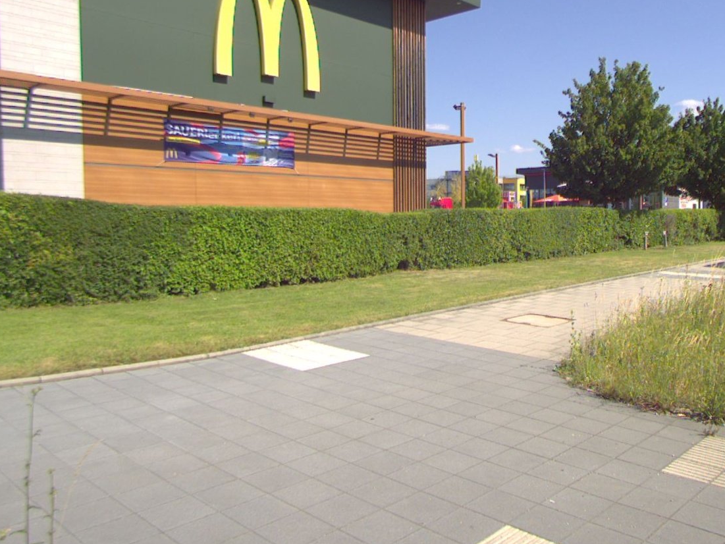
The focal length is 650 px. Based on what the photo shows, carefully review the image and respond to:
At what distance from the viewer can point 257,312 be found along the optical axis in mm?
9592

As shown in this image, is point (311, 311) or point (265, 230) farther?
point (265, 230)

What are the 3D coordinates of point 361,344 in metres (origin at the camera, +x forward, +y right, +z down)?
(7.57, 0.00, 0.79)

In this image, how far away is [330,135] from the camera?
2059 centimetres

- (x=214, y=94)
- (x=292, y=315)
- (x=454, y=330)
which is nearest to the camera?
(x=454, y=330)

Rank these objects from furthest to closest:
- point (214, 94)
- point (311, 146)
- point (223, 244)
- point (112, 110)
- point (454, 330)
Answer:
point (311, 146), point (214, 94), point (112, 110), point (223, 244), point (454, 330)

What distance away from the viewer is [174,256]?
1120cm

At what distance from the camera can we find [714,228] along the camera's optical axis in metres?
27.3

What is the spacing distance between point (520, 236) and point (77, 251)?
35.7ft

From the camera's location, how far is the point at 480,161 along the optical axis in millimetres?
46797

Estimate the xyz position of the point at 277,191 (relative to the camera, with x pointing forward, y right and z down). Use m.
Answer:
(19.42, -2.42, -2.27)

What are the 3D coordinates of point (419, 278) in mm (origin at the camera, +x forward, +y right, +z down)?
(13410, 1196, 118)

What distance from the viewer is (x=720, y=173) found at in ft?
90.7

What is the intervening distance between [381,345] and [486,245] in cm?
947

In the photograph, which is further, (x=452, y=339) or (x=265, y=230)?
(x=265, y=230)

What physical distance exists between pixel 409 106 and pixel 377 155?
2.26 m

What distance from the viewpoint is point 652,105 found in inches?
927

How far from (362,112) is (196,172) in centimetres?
615

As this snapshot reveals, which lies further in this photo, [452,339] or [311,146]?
[311,146]

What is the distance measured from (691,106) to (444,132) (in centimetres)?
1517

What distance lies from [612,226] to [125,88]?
1491 centimetres

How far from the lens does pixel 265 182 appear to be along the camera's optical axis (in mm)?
19134

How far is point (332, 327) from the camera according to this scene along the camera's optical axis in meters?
8.40
